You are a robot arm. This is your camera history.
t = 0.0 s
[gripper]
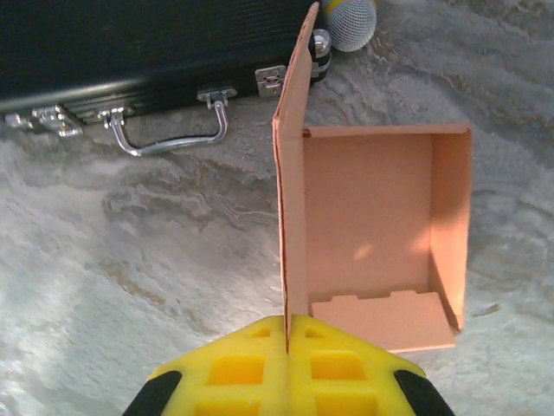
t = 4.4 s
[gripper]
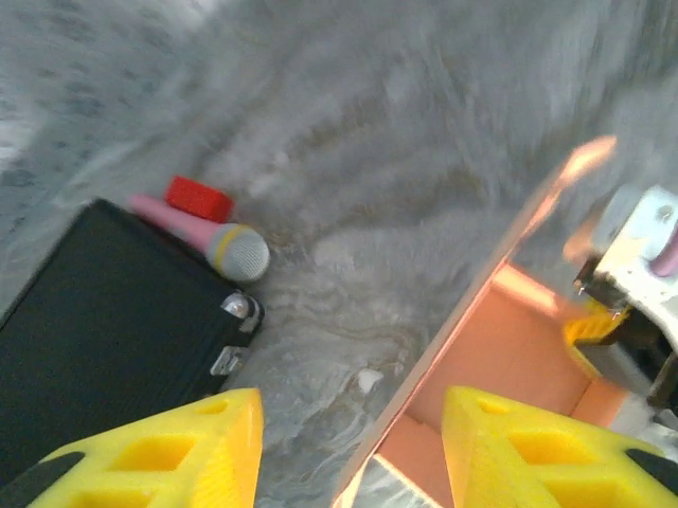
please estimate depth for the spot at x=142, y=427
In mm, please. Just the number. 72
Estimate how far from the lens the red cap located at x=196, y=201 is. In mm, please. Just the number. 405
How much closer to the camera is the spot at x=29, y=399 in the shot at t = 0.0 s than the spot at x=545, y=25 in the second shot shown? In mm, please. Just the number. 118
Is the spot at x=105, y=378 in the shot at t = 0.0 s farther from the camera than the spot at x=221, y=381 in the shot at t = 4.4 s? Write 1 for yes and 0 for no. 0
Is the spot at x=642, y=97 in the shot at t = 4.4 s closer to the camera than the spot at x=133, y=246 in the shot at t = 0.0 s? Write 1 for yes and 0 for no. 0
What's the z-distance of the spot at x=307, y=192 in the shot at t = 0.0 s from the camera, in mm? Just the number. 251
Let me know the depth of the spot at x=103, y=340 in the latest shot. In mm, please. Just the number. 348
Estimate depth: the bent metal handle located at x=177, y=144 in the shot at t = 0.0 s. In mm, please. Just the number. 315
